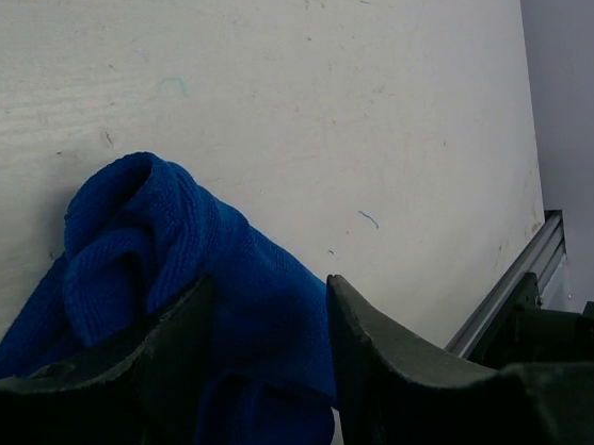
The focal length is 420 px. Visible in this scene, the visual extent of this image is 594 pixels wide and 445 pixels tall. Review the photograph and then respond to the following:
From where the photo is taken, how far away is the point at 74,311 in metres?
0.118

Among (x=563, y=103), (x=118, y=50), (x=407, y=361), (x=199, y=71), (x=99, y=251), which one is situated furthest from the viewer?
(x=563, y=103)

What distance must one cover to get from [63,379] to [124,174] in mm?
79

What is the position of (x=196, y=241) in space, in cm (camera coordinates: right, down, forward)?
(-3.1, 0.6, 12.9)

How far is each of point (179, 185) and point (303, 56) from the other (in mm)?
132

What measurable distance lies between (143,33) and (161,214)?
0.081m

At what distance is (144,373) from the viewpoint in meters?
0.077

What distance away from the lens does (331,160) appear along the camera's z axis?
24.3 cm

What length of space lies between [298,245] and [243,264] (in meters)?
0.076

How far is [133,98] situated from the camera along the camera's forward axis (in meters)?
0.156

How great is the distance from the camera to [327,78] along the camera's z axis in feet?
0.795

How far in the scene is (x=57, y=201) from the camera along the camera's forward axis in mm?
136

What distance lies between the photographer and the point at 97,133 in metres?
0.146

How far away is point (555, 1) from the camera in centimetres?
56.3

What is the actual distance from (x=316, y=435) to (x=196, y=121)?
0.148 m

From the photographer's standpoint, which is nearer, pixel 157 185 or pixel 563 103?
pixel 157 185

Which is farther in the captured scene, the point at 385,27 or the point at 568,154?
the point at 568,154

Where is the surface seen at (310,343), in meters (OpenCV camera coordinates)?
(0.005, 0.047, 0.164)

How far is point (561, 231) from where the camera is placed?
2.142 feet

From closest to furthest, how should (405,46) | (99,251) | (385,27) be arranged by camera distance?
(99,251), (385,27), (405,46)

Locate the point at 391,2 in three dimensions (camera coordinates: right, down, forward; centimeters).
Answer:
(6.9, -16.0, 29.8)

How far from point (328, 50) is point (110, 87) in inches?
5.44

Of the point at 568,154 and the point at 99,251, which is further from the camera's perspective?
the point at 568,154
